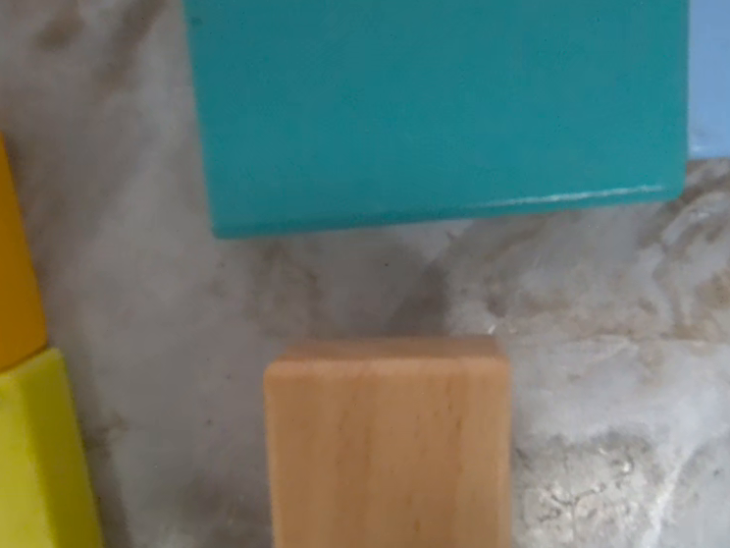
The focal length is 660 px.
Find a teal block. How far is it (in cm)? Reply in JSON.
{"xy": [415, 88], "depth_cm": 7.9}
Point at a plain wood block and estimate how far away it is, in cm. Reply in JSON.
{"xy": [389, 415], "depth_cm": 7.7}
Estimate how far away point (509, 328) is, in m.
0.101
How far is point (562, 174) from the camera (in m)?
0.082
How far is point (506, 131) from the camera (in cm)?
8.1
